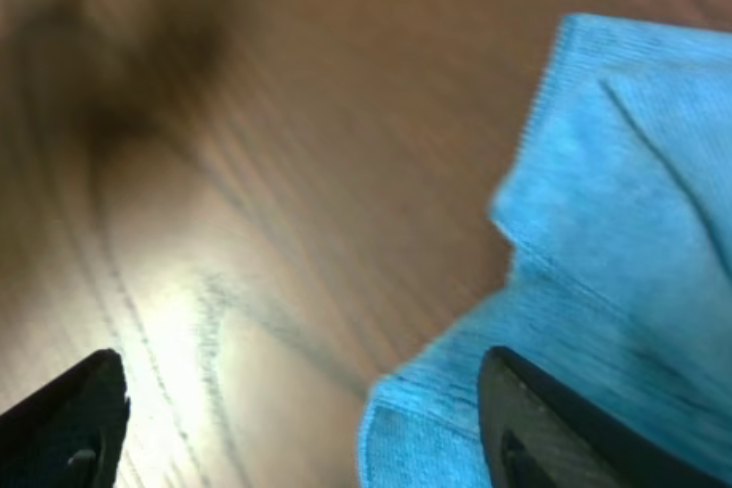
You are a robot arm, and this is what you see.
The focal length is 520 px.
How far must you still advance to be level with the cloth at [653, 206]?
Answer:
9.7 cm
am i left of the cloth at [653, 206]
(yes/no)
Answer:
yes
